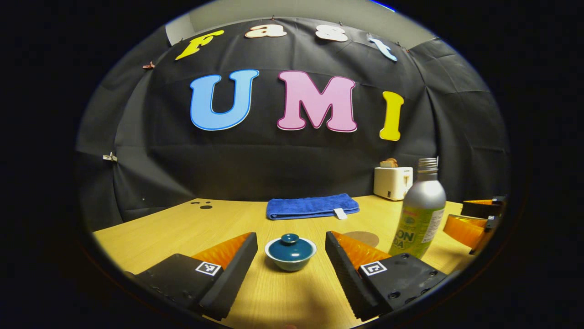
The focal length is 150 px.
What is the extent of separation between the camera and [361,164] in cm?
66.8

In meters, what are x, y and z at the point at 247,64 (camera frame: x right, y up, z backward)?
(-0.195, 0.547, -0.491)

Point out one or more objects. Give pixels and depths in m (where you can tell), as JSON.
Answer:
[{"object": "silver water bottle", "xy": [419, 212]}, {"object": "white toaster", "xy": [393, 182], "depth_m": 0.528}, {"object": "dark teal teacup", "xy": [290, 252], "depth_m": 0.179}, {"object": "folded blue towel", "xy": [311, 206], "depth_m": 0.512}, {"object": "round brown coaster", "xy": [363, 238], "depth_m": 0.259}, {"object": "table", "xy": [255, 292]}]

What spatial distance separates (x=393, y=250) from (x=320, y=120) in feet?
1.92

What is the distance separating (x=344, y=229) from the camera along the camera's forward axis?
33.9cm

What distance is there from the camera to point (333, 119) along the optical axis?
59.2 centimetres

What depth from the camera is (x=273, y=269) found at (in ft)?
0.63

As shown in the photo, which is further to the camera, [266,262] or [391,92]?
[391,92]

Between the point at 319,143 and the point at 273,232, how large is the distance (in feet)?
1.47

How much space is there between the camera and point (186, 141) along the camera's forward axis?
0.55 metres

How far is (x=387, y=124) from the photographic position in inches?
24.06

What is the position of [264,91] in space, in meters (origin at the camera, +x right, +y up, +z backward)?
(-0.109, 0.373, -0.536)

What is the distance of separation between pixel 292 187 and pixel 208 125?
498mm

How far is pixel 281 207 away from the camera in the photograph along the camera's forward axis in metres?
0.51

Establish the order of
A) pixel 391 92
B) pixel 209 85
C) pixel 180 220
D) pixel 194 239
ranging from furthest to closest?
pixel 391 92 > pixel 209 85 > pixel 180 220 > pixel 194 239

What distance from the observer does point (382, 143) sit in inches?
25.27

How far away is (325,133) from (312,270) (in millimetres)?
574

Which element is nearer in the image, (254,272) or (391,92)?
(254,272)
